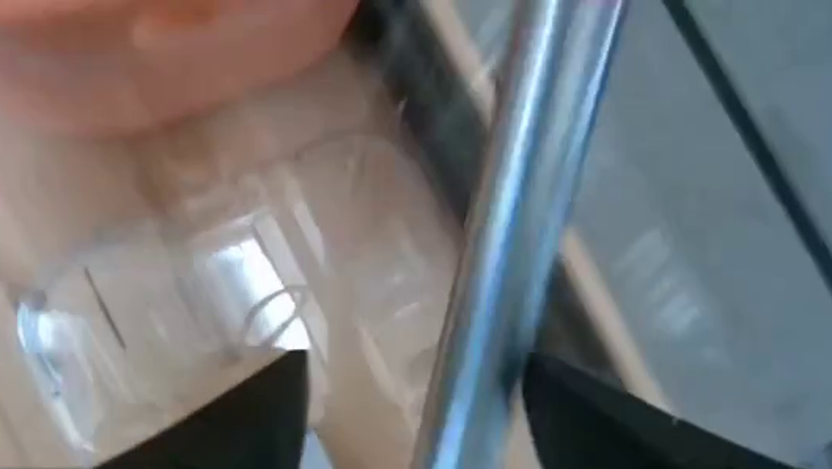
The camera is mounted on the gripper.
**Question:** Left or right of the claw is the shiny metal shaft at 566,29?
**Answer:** right

